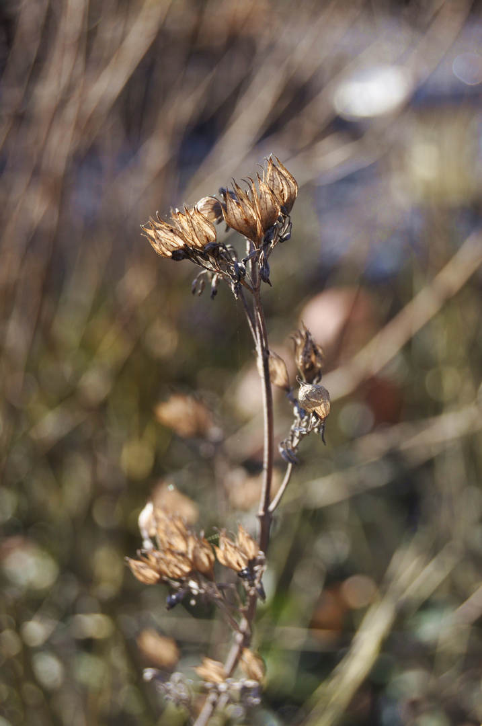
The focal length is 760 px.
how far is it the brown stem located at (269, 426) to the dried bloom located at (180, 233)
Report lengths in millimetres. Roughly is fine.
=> Around 30mm
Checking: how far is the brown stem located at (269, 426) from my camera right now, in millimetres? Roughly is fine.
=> Around 108mm
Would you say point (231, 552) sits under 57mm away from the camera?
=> Nope
